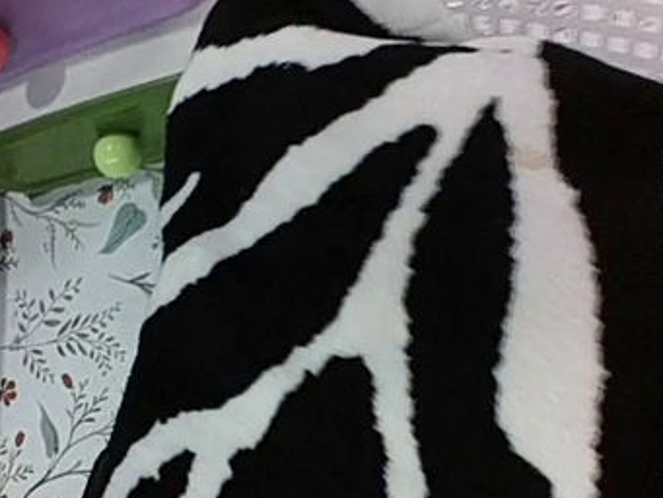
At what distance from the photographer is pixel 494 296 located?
15.7cm

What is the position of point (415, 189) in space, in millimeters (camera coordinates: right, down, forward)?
(22, -15, 171)

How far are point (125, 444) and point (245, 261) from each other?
0.070 m

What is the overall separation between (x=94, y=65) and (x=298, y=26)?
0.128 m

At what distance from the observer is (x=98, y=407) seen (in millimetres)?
326

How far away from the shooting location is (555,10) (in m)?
0.215

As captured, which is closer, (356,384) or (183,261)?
(356,384)

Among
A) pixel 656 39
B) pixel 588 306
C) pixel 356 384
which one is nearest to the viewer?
pixel 588 306

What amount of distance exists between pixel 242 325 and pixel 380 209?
0.051 m

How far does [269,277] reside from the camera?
18.4 centimetres

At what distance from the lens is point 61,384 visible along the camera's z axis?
0.337 m

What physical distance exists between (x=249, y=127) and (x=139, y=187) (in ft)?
0.574

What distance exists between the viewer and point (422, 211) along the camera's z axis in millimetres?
169

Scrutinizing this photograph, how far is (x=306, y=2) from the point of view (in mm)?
193

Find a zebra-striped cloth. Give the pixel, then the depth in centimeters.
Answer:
[520,329], 15.2 centimeters

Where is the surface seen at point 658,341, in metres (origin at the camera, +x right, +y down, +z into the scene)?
(0.075, 0.020, 0.138)

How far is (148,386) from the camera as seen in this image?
19.5cm

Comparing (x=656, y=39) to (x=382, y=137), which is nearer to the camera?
(x=382, y=137)
